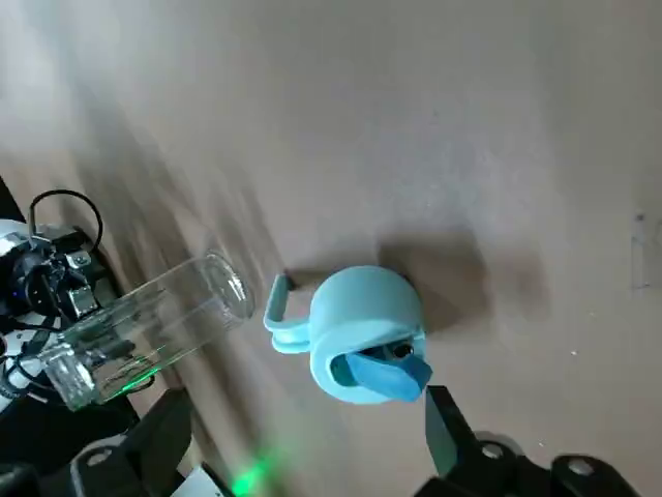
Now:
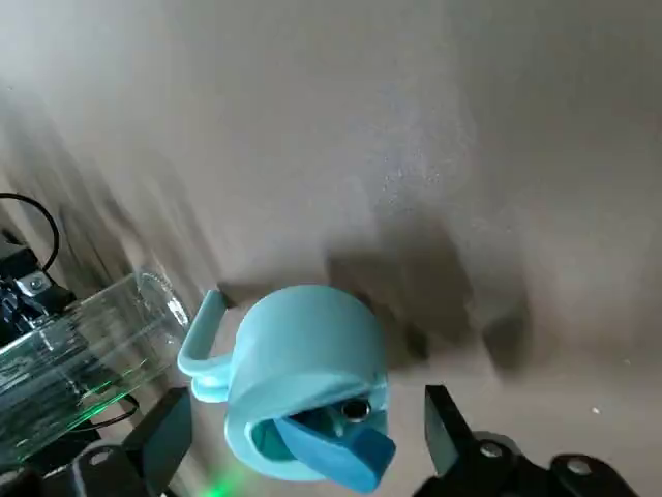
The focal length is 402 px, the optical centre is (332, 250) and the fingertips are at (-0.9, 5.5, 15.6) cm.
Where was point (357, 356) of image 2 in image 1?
[404, 313]
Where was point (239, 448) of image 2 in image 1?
[322, 379]
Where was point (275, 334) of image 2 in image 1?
[344, 298]
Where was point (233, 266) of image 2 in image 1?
[297, 255]
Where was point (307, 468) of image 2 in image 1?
[369, 391]
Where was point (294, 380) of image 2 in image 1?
[361, 327]
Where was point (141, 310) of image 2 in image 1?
[202, 286]
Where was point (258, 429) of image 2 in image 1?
[333, 363]
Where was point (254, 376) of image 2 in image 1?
[332, 325]
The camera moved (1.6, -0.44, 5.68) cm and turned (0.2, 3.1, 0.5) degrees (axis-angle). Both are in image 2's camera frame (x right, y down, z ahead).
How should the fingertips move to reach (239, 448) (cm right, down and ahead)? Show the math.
Match in image 1: (322, 379)
Lens distortion: small
Without the rotation = (322, 379) rotated by (-0.2, -3.1, -0.5) degrees = (301, 381)
Parallax in y = 381 - 448 = -67 px
Pixels from centre = 381 - 250 = 131 px
Depth = (focal length × move down - pixels from centre × move ahead) / parallax = (402 × (-0.44) - 131 × 5.68) / (-67) = (-176.88 - 744.08) / (-67) = -920.96 / (-67) = 13.7 cm
Right of the camera = (x - centre x) × depth / focal length = (239 - 332) × 13.7 / 402 = -3.2 cm
Down from the camera = (y - centre y) × depth / focal length = (448 - 250) × 13.7 / 402 = 6.7 cm
From the fingertips = (right, down, depth) - fingertips = (-3.2, 6.7, 13.7) - (-0.9, 5.5, 15.6) = (-2.3, 1.2, -1.9) cm
Would the fingertips close on that exact spot? maybe
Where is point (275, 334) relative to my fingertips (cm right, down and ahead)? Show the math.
Match in image 1: (344, 298)
Lens distortion: small
Without the rotation = (344, 298) rotated by (-0.2, -3.1, -0.5) degrees = (323, 299)
Parallax in x = 323 - 275 = 48 px
Pixels from centre = 323 - 332 = -9 px
Depth = (focal length × move right - pixels from centre × move ahead) / parallax = (402 × 1.6 - (-9) × 5.68) / 48 = (643.2 - (-51.12)) / 48 = 694.32 / 48 = 14.5 cm
Right of the camera = (x - centre x) × depth / focal length = (275 - 332) × 14.5 / 402 = -2.1 cm
Down from the camera = (y - centre y) × depth / focal length = (334 - 250) × 14.5 / 402 = 3.0 cm
From the fingertips = (right, down, depth) - fingertips = (-2.1, 3.0, 14.5) - (-0.9, 5.5, 15.6) = (-1.2, -2.5, -1.1) cm
Would the fingertips close on that exact spot? no
